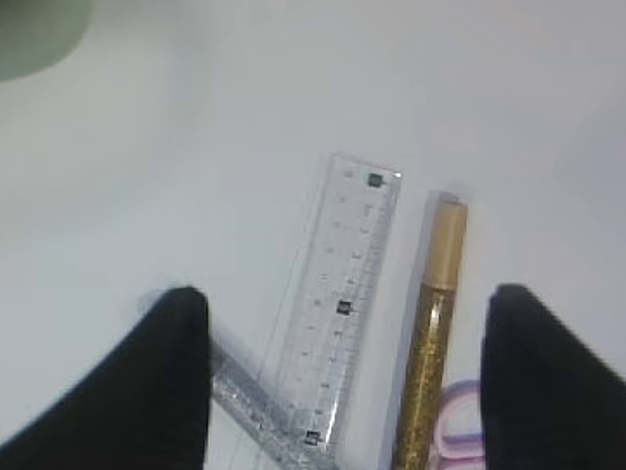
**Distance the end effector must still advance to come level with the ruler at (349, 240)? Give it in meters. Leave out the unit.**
0.190

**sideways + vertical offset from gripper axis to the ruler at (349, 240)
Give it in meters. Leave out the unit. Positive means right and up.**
[0.003, -0.089]

